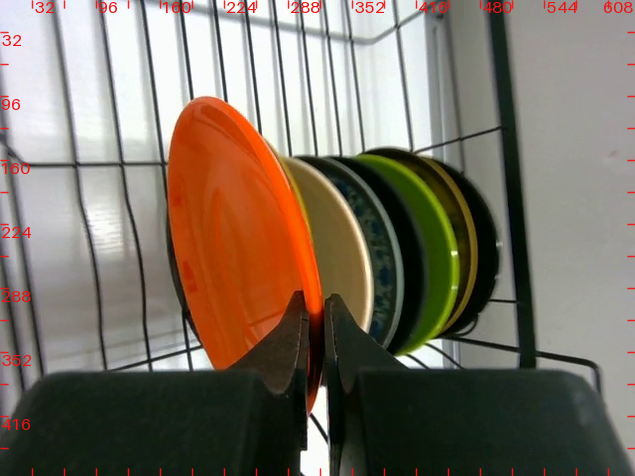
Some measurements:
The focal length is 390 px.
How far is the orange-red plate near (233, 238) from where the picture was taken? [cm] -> The camera is 18.4 cm from the orange-red plate near (233, 238).
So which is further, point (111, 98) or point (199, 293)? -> It would be point (111, 98).
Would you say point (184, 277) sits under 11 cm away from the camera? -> No.
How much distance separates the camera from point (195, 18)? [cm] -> Close to 28.9 cm.
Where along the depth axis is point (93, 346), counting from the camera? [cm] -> I'd say 25.7 cm.
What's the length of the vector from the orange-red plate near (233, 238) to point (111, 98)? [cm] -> Best guess: 15.7 cm.
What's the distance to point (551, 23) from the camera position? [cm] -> About 39.9 cm from the camera.
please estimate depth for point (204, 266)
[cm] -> The camera is 21.0 cm from point (204, 266).
